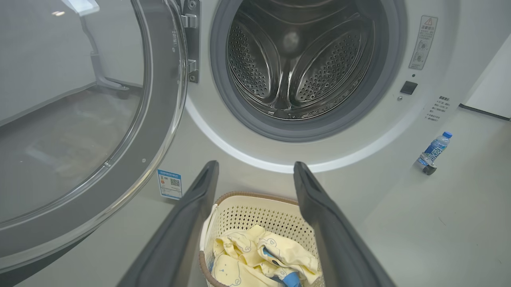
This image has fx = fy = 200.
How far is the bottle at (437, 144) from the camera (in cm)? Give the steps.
Actual size ≈ 21.0 cm
Endpoints: (421, 164), (449, 132)
Apparent size = √((449 − 421)² + (164 − 132)²) = 43 px
Distance = focal length × actual size ÷ apparent size = 200 × 21.0 ÷ 43 = 97.7 cm
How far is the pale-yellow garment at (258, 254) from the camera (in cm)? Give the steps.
Actual size ≈ 21.8 cm
Endpoints: (215, 256), (311, 253)
Apparent size = √((311 − 215)² + (256 − 253)²) = 96 px
Distance = focal length × actual size ÷ apparent size = 200 × 21.8 ÷ 96 = 45.4 cm
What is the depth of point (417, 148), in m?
0.391
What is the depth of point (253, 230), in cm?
53.5
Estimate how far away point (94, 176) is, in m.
0.232
